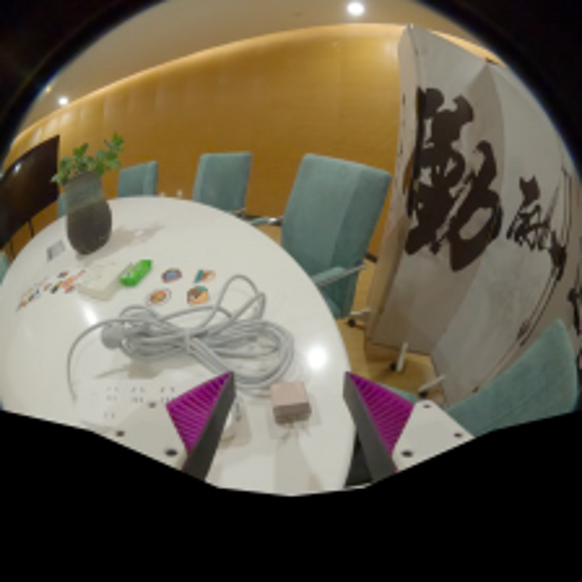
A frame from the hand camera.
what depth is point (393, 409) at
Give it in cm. 10.0
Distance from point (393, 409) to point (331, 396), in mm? 176
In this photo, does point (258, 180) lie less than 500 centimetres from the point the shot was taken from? yep
